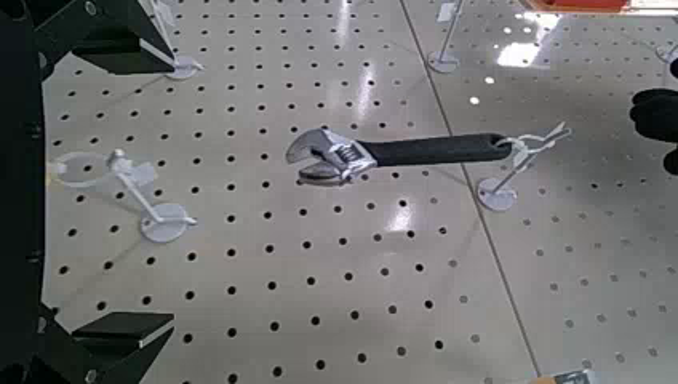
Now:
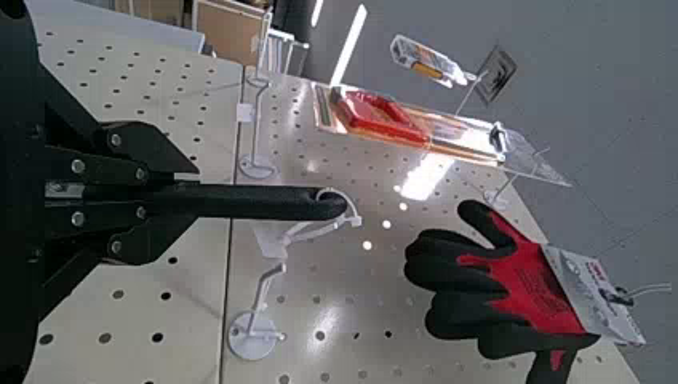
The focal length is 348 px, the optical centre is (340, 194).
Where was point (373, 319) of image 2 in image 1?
[580, 174]
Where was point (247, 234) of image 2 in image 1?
[459, 121]
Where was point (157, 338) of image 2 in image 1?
[433, 201]
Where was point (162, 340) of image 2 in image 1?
[437, 202]
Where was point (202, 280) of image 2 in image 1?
hidden
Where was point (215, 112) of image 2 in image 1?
[386, 18]
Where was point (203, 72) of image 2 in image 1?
out of view
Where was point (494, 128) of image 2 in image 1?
out of view
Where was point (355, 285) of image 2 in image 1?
[556, 151]
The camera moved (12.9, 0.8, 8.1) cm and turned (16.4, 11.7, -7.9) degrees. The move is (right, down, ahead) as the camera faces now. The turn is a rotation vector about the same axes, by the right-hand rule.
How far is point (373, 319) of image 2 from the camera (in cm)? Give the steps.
Match in image 1: (580, 174)
Lens distortion: small
With the camera's turn undone = (580, 174) rotated by (-16.4, -11.7, 7.9) degrees = (487, 298)
Parallax in x = 487 − 373 = 114 px
Pixels from centre = 487 − 340 = 147 px
Depth = (focal length × move right − pixels from centre × move ahead) / parallax = (348 × 12.9 − 147 × 8.1) / 114 = (4489.2 − 1190.7) / 114 = 3298.5 / 114 = 28.9 cm
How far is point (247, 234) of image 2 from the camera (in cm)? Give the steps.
Match in image 1: (459, 121)
Lens distortion: small
With the camera's turn undone = (459, 121) rotated by (-16.4, -11.7, 7.9) degrees = (384, 234)
Parallax in x = 384 − 247 = 137 px
Pixels from centre = 384 − 340 = 44 px
Depth = (focal length × move right − pixels from centre × move ahead) / parallax = (348 × 12.9 − 44 × 8.1) / 137 = (4489.2 − 356.4) / 137 = 4132.8 / 137 = 30.2 cm
